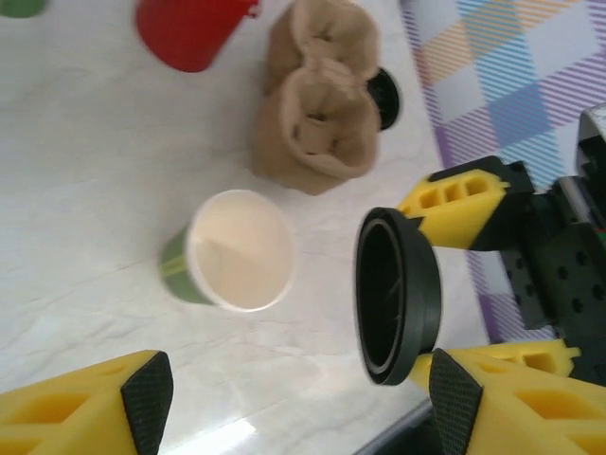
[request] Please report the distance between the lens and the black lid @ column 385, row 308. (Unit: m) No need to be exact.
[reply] 0.20 meters
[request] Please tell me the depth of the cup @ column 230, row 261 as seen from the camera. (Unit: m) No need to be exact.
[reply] 0.37 meters
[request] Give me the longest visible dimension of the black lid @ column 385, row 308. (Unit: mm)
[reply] 76 millimeters
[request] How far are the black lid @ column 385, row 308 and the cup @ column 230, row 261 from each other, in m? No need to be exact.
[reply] 0.21 meters
